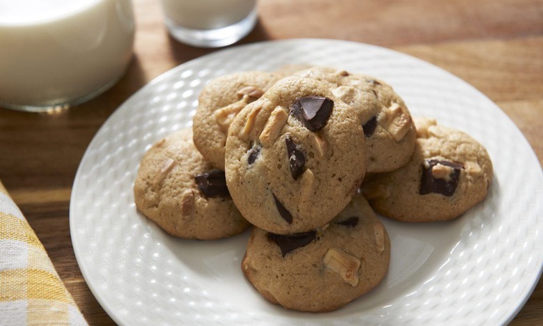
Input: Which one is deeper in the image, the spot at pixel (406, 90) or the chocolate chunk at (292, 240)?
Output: the spot at pixel (406, 90)
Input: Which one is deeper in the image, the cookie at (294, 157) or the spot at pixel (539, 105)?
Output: the spot at pixel (539, 105)
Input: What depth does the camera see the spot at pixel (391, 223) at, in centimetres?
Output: 39.7 cm
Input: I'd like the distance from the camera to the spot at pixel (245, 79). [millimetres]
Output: 397 mm
